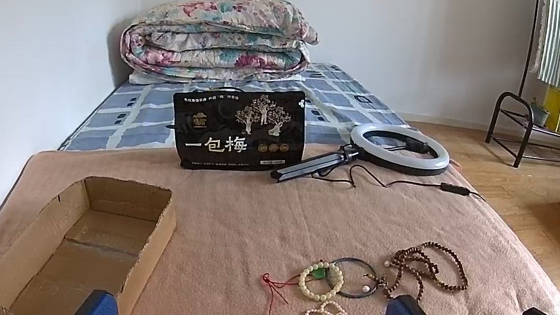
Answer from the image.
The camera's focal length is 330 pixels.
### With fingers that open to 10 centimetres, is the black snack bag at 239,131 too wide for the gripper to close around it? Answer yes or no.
Yes.

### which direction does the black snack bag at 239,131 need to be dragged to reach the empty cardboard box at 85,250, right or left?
Left.

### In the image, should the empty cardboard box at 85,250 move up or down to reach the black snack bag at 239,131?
Up.

